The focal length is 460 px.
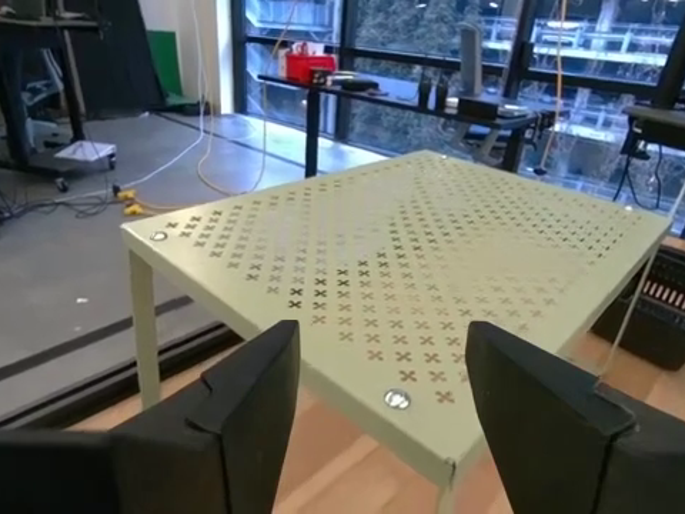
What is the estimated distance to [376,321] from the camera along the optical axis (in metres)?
0.20

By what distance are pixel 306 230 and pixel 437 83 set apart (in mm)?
1937

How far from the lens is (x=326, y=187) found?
0.36 metres

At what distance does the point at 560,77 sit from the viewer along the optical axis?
2927mm

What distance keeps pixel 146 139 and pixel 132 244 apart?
422.6 centimetres

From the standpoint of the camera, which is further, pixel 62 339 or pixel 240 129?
pixel 240 129

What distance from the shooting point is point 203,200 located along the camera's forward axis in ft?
9.51

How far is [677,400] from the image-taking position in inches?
15.54

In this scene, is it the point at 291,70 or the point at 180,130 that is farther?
the point at 180,130

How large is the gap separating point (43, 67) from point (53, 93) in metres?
0.17

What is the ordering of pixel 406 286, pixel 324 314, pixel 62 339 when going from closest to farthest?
pixel 324 314 → pixel 406 286 → pixel 62 339

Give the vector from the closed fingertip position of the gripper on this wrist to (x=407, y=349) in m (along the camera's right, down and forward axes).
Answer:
(0.017, 0.018, 0.079)

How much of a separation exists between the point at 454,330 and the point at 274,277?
9.1 cm

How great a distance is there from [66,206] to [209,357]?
280.2 centimetres

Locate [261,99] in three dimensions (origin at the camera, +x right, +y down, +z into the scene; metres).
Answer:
(-0.805, -1.571, 4.609)

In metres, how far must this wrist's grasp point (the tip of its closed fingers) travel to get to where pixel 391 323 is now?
0.10

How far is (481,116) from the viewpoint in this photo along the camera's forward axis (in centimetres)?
193.5

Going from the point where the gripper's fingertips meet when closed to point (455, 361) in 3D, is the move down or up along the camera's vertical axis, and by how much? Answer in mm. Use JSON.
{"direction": "down", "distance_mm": 22}

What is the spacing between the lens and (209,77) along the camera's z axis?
458.8 centimetres

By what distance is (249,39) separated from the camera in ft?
14.83

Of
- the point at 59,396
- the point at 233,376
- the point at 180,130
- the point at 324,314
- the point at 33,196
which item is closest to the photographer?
the point at 233,376

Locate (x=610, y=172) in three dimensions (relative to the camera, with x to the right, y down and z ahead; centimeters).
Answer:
(171.2, -54.3, 295.3)

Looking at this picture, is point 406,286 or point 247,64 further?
point 247,64

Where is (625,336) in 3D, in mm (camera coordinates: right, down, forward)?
(275, 77, 446)

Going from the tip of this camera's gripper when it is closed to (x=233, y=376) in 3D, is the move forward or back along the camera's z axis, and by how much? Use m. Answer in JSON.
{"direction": "back", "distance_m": 0.035}

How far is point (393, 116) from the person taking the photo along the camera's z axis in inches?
144.62

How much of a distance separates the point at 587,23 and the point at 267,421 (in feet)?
11.44
